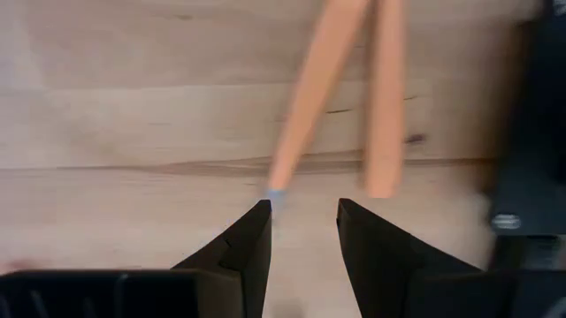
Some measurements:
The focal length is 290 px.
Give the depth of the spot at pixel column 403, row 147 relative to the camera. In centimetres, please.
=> The spot at pixel column 403, row 147 lies at roughly 16.5 cm from the camera.
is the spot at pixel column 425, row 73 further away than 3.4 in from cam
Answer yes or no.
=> Yes
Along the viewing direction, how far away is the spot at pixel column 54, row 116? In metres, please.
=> The spot at pixel column 54, row 116 is at a depth of 0.168 m.
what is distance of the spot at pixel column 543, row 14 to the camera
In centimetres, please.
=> The distance between the lens and the spot at pixel column 543, row 14 is 12.7 cm.
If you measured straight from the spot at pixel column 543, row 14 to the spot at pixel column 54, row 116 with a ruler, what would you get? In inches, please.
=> From the spot at pixel column 543, row 14 to the spot at pixel column 54, row 116 it is 10.1 in.
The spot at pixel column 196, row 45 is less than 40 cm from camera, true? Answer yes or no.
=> Yes
